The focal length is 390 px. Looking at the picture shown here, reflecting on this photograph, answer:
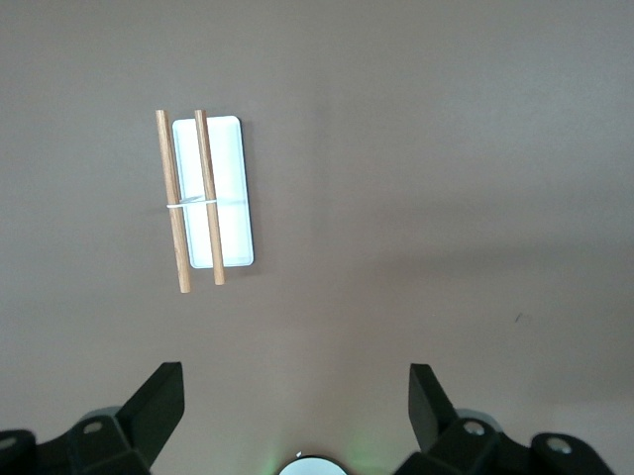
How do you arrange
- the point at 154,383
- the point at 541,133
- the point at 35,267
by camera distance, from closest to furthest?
the point at 154,383 → the point at 541,133 → the point at 35,267

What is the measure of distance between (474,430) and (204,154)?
480 mm

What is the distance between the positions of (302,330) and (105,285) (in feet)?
1.146

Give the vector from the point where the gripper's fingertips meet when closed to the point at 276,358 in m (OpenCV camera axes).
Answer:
(-0.066, 0.145, 0.515)

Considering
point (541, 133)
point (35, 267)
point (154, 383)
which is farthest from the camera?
point (35, 267)

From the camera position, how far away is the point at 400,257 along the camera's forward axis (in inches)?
25.17

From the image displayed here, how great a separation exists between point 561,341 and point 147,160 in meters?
0.764

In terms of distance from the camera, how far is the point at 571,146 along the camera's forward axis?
0.599 m

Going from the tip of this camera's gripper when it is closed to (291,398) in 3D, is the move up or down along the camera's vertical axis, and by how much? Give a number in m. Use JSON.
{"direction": "down", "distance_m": 0.222}

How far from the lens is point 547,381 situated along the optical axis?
2.225ft

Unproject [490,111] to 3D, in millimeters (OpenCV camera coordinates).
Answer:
(265, -203, 591)

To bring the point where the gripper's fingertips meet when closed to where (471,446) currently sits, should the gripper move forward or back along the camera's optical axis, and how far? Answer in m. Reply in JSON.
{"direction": "back", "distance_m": 0.067}

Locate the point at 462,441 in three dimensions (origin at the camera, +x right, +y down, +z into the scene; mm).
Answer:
(37, 52, 99)

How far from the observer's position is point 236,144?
1.977 feet

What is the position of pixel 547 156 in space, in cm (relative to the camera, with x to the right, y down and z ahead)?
(36.0, -13.5, 60.3)

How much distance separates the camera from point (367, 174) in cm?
61.4

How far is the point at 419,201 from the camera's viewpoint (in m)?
0.621

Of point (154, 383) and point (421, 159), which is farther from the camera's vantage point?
point (421, 159)

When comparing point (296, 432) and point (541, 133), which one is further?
point (296, 432)

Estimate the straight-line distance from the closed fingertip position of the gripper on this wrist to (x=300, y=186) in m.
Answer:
0.481

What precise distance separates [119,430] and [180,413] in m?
0.051

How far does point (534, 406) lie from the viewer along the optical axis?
27.10 inches

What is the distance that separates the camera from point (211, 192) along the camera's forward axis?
1.712ft

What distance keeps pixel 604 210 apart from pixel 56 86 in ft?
2.940

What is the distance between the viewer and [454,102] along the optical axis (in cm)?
59.0

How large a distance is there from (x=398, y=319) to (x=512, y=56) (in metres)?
0.450

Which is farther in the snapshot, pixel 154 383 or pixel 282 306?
pixel 282 306
